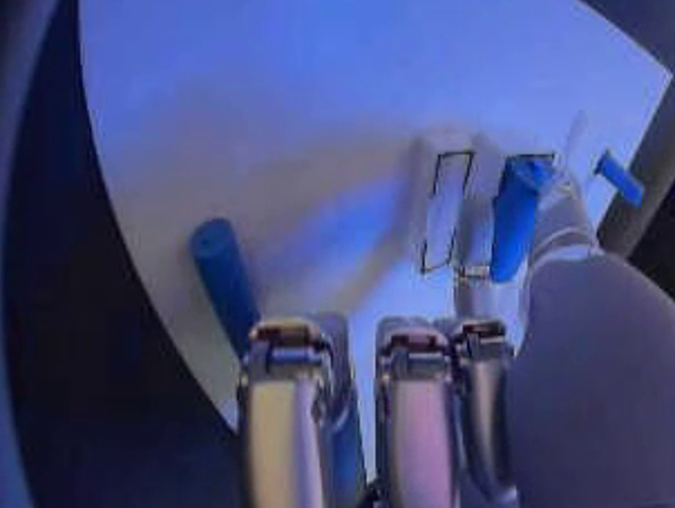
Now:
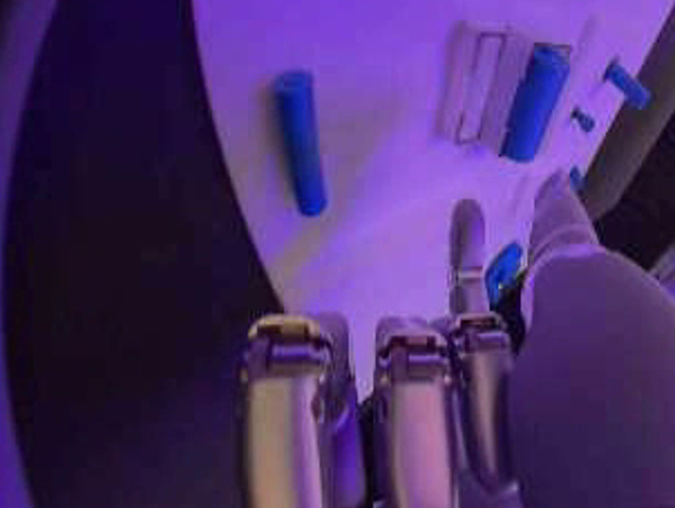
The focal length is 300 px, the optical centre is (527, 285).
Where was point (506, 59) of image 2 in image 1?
[475, 177]
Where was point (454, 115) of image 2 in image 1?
[418, 242]
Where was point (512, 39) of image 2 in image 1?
[482, 155]
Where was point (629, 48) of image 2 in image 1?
[620, 139]
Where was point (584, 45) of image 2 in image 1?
[571, 145]
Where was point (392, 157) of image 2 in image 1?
[348, 292]
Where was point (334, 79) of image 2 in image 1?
[267, 221]
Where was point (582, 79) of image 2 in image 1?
[570, 178]
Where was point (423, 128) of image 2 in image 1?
[382, 258]
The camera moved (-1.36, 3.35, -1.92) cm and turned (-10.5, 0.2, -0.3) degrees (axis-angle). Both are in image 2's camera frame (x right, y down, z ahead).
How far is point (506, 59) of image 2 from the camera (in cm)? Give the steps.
In image 1: (475, 177)
Lens distortion: too large to triangulate
Estimated depth ≈ 14.3 cm
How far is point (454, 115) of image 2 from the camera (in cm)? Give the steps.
In image 1: (418, 242)
Lens distortion: too large to triangulate
Estimated depth ≈ 15.3 cm
